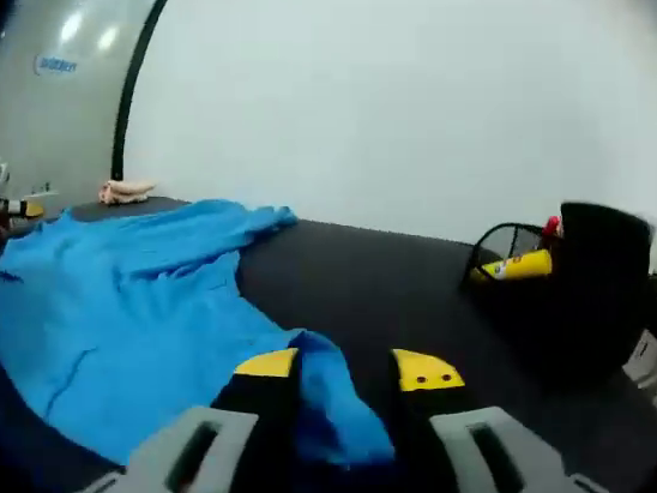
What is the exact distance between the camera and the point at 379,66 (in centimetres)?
48.2

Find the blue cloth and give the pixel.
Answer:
(122,307)

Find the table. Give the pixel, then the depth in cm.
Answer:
(386,295), 26.5 cm

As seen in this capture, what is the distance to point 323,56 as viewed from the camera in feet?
1.667

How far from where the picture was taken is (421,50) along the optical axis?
442mm

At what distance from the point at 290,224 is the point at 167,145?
0.600 meters

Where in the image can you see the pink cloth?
(126, 192)

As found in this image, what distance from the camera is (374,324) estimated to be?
0.691ft

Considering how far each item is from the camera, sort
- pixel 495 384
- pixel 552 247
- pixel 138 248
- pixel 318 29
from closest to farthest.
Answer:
pixel 495 384 < pixel 552 247 < pixel 138 248 < pixel 318 29

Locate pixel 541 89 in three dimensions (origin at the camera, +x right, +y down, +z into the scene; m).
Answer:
(0.530, -0.394, 0.370)

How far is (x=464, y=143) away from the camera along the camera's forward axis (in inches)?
18.92

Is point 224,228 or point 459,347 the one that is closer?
point 459,347

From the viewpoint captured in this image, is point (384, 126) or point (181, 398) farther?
point (384, 126)

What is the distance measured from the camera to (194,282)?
0.788 ft

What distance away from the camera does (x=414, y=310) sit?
0.775ft

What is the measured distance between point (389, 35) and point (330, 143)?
32.9 cm

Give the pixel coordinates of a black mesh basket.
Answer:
[566, 271]

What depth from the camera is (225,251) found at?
12.96 inches

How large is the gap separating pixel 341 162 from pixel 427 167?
7.94 inches

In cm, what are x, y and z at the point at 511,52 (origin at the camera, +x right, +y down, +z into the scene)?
(45.3, -49.2, 36.6)

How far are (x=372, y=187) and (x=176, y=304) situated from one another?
1.578ft
